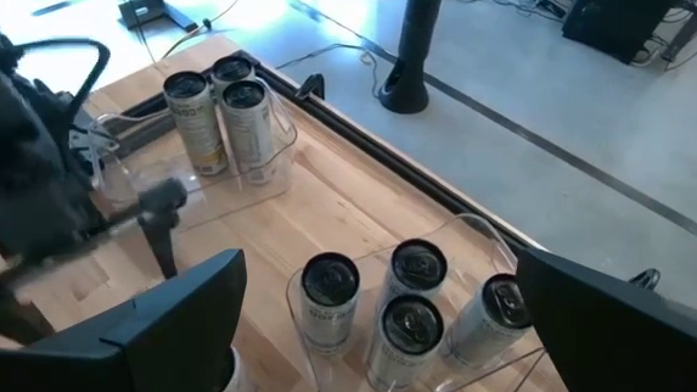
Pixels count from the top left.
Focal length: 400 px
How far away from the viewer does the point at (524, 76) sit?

Maybe 225.2 cm.

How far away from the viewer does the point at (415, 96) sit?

Maybe 195.1 cm.

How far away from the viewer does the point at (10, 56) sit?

Maybe 28.2 cm.

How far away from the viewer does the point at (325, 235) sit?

Maybe 56.9 cm.

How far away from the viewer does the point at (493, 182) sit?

Maybe 175.7 cm.

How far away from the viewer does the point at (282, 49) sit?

Maybe 227.2 cm.

